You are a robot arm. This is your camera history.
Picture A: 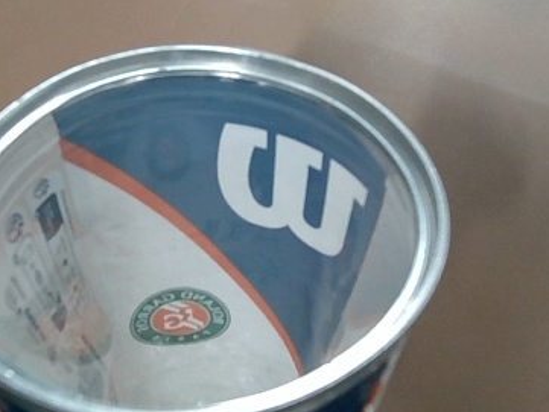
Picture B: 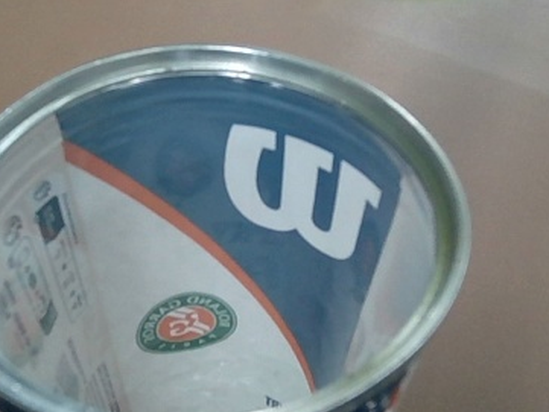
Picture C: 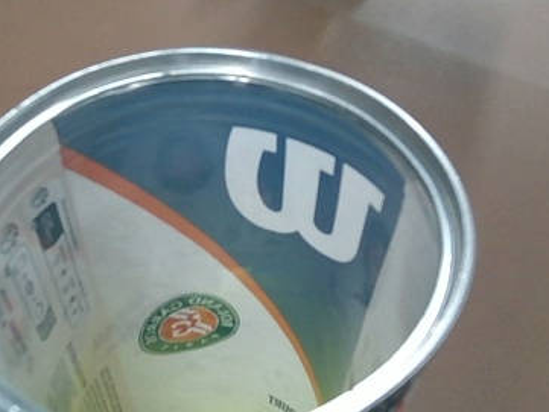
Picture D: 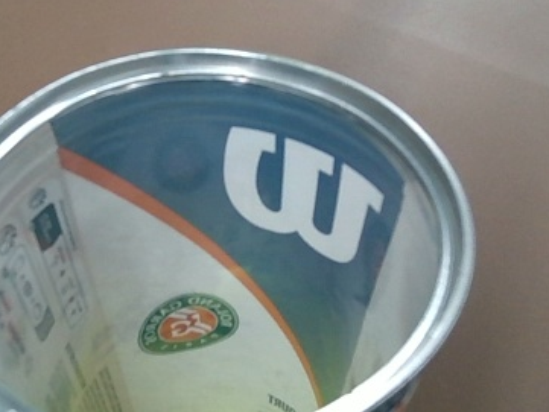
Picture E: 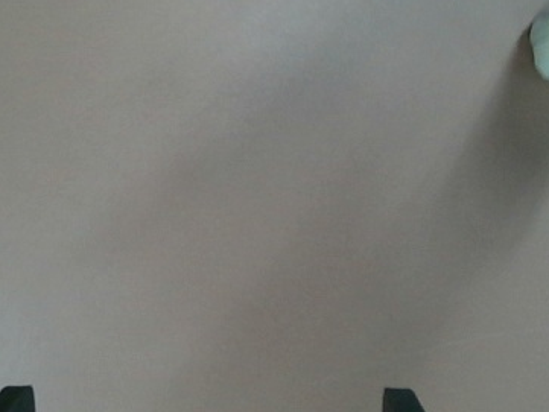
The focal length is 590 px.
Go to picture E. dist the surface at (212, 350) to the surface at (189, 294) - 4.2 cm
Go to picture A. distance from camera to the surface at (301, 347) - 16.7 cm
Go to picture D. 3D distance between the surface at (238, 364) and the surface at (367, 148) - 8.7 cm
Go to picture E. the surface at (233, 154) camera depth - 40.8 cm
